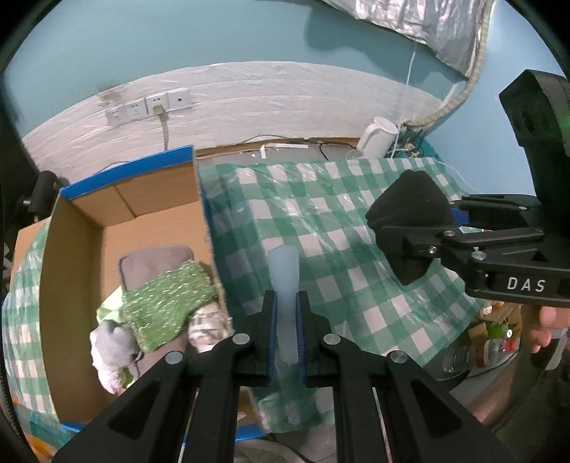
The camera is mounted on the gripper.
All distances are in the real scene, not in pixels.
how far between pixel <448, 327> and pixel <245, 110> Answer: The vector from pixel <448, 327> to pixel <245, 110> has a length of 92 cm.
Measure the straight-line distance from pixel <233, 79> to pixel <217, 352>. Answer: Pixel <233, 79> and pixel <217, 352> sit about 82 cm from each other.
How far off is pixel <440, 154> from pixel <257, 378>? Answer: A string stretched from pixel <257, 378> to pixel <440, 154> would measure 142 cm.
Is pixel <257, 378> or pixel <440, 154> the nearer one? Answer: From the camera's viewpoint, the closer of pixel <257, 378> and pixel <440, 154> is pixel <257, 378>.
